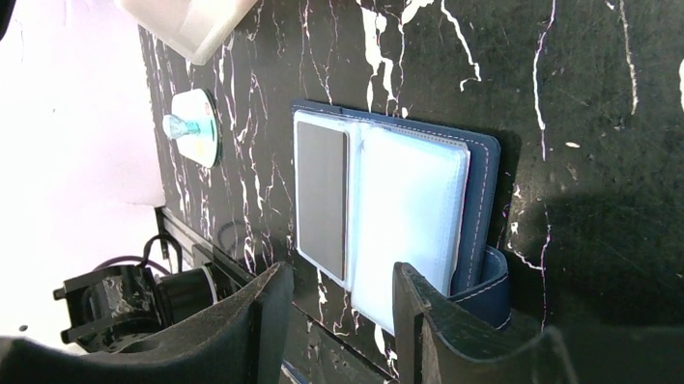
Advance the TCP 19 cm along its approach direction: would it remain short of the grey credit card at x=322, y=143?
No.
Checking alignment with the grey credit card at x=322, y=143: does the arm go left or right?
Left.
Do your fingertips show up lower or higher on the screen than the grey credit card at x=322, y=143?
Lower.
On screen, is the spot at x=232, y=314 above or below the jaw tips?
Below.
